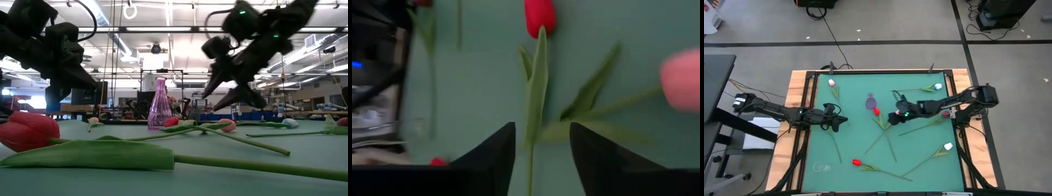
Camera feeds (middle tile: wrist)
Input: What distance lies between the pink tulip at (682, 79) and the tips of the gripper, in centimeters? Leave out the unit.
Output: 8.5
